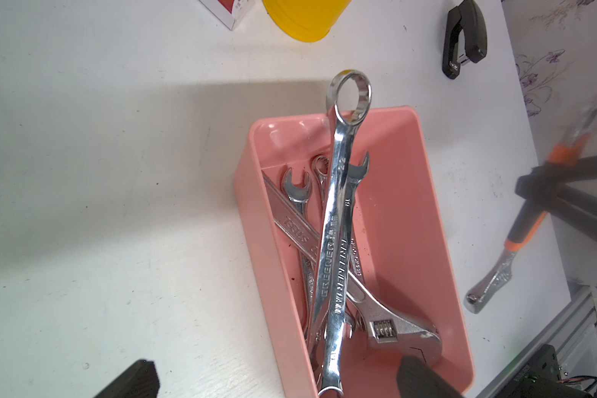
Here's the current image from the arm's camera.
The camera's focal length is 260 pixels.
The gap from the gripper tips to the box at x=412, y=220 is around 20.4 cm.
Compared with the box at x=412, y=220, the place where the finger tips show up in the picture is lower.
